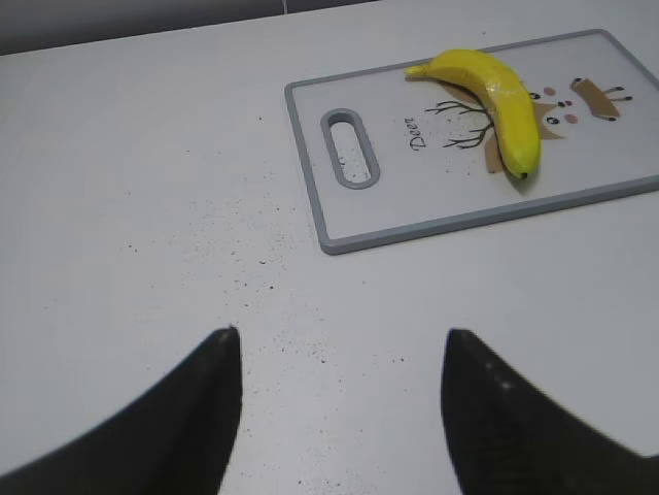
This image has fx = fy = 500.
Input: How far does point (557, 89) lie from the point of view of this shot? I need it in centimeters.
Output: 49.9 cm
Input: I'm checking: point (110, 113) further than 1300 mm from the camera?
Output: no
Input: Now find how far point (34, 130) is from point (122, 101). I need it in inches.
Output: 3.5 in
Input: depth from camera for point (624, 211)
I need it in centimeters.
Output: 41.0 cm
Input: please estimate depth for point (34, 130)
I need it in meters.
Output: 0.513 m
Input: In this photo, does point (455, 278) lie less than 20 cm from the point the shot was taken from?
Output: no
